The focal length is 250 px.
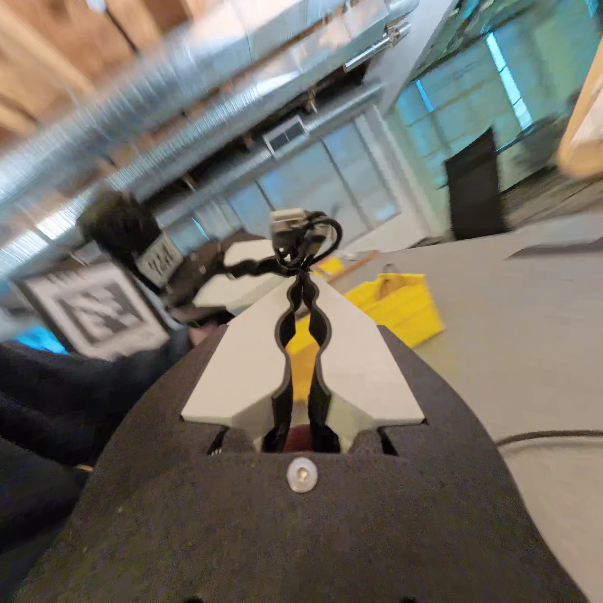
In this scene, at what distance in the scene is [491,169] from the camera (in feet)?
3.320

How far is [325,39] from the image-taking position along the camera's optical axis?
282.4 centimetres

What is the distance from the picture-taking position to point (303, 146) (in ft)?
15.906

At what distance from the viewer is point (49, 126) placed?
7.146 ft

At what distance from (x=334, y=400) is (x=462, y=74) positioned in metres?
6.993

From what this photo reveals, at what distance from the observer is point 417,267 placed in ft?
2.990

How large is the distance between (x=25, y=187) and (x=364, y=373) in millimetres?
3561

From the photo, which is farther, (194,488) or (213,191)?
(213,191)

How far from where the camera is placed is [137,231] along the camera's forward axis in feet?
0.665

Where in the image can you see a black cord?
[548, 435]

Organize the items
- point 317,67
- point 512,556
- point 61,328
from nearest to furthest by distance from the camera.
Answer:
point 512,556 < point 61,328 < point 317,67

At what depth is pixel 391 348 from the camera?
0.085m

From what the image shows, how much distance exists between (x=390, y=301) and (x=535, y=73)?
724.3cm

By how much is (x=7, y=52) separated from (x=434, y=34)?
13.669 feet

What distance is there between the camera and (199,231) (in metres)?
4.901

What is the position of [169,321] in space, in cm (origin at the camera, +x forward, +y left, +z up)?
(119.9, 62.4, -9.3)

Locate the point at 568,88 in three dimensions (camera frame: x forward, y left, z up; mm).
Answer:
(4442, -4684, 3747)

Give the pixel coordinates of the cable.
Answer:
(340, 235)

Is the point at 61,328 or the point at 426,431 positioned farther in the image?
the point at 61,328

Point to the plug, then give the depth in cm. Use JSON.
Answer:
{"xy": [287, 222], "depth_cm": 11.0}
